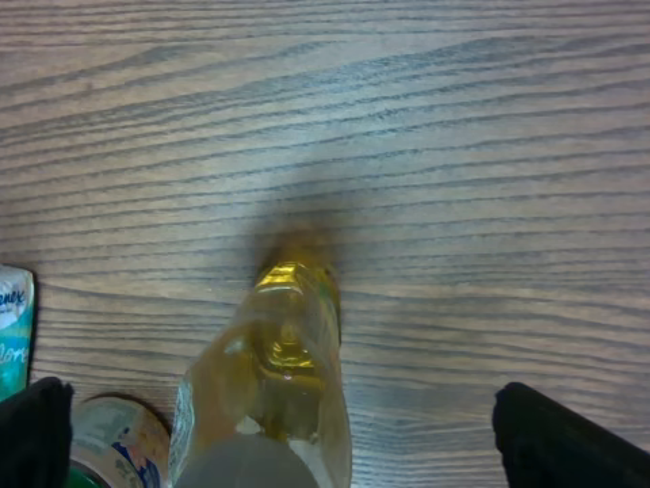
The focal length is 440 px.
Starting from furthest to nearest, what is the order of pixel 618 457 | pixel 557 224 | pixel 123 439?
1. pixel 557 224
2. pixel 123 439
3. pixel 618 457

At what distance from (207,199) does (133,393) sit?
11.5 cm

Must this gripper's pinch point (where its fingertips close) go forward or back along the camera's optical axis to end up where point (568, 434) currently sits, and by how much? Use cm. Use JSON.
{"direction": "back", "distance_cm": 2.0}

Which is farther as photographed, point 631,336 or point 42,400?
point 631,336

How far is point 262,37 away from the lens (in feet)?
0.696

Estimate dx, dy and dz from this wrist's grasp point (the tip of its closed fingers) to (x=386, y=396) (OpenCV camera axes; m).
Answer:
(0.039, 0.045, 0.137)

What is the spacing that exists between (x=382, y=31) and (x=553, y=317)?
164mm

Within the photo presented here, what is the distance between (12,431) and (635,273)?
0.843ft

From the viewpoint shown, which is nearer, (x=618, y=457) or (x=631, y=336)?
(x=618, y=457)

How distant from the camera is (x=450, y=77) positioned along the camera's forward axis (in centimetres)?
21.4

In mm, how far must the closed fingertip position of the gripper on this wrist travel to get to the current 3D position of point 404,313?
141

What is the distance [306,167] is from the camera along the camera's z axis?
219 mm

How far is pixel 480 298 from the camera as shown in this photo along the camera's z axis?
0.742 feet

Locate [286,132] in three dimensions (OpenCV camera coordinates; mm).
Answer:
(-20, -56, 217)

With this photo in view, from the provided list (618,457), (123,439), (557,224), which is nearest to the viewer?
(618,457)

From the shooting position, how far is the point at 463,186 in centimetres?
22.0

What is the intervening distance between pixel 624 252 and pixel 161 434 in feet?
0.823

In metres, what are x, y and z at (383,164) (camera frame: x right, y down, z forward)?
(0.029, -0.039, 0.219)

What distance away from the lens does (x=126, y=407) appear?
0.727 ft

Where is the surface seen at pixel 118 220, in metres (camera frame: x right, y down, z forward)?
(-0.108, -0.013, 0.222)

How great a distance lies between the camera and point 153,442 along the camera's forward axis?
215 mm

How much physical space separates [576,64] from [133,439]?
27.7cm

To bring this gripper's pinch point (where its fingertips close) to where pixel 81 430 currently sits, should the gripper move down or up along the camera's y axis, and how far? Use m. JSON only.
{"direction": "down", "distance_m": 0.052}

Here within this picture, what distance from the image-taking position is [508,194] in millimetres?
220

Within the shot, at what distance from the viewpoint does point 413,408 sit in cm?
23.3

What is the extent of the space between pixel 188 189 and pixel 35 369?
0.134 meters
